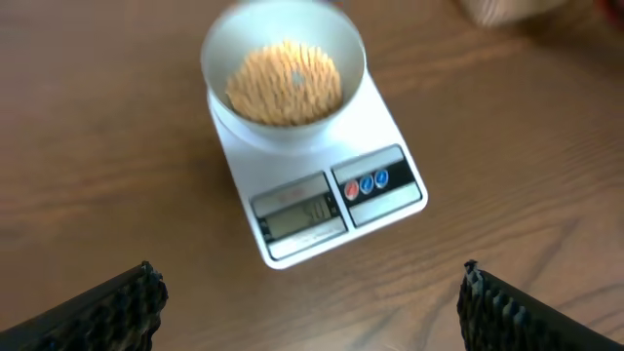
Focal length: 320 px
Guess how far the bowl at (283, 72) is from the lens. I need it in cm. No need to be exact.

27 cm

Is the scale at (322, 185) nearer to the point the photo was taken from than the spot at (481, 93)? Yes or no?

Yes

Depth to the spot at (540, 50), please. I need it in cm. No need to be exact.

35 cm

Is the spot at (73, 153) farther from the camera than the spot at (400, 70)? Yes or no?

No

From the viewpoint of this shot, is the spot at (215, 235) under 60 cm away? Yes or no?

Yes

Could you estimate how far the spot at (397, 268) is from the camera? I need it in cm. No need to be exact.

27 cm

Can you tell how far the spot at (158, 106) is from the camera? I need it in cm. No need to be exact.

31 cm

Between the scale at (322, 185) and the bowl at (283, 72), how far is it? I need it in cm. No need to be exact.

10 cm

